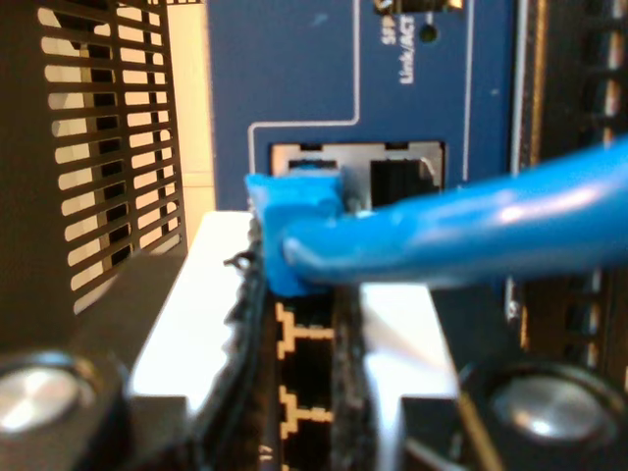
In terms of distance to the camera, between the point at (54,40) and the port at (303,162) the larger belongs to the point at (54,40).
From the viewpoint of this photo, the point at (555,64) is 8 cm away.
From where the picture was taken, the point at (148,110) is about 47 cm away.
